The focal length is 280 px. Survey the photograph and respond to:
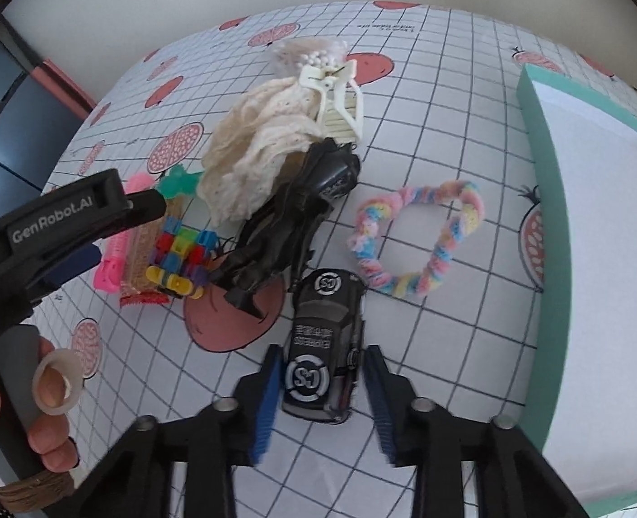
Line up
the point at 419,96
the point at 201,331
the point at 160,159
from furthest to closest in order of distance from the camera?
the point at 160,159 > the point at 419,96 > the point at 201,331

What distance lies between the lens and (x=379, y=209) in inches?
5.15

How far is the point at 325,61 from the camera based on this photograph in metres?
0.179

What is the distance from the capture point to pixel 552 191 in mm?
108

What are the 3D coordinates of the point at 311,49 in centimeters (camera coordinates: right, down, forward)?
(-0.7, -18.1, 18.8)

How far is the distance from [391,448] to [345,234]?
4.38 inches

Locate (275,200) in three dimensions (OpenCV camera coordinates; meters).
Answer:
(-0.022, -0.031, 0.142)

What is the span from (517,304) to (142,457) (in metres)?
0.165

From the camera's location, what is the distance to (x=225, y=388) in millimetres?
140

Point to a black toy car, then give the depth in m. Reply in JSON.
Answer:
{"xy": [325, 355], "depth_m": 0.106}

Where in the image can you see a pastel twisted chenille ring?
(420,237)

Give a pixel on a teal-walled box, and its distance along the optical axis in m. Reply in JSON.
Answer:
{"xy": [542, 187], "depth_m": 0.123}

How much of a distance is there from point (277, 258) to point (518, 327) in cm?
12.8

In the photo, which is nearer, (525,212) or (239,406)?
(239,406)

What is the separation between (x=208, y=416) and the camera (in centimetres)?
6.6

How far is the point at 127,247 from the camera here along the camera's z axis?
0.602ft

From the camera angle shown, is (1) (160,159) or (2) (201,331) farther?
(1) (160,159)

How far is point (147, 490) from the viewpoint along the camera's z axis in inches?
1.50

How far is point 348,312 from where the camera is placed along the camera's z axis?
0.116 metres

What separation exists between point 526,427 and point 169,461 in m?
0.147
